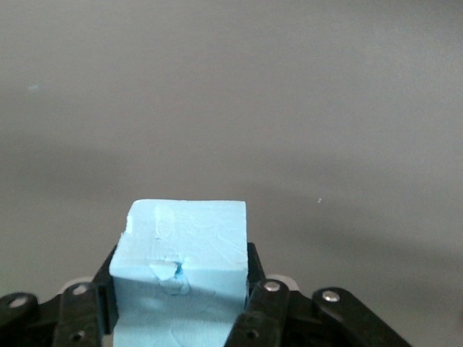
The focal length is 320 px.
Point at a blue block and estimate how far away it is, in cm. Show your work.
Position in the image: (178, 266)
Edges: (110, 273), (246, 273)
Span in pixels = 246 - 110 = 136 px
Actual span ≈ 5.2 cm
Distance = focal length · actual span / span in pixels = 320 · 5.2 / 136 = 12.2 cm
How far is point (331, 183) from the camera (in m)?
0.43
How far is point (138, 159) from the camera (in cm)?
43.0
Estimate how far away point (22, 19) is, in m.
0.39
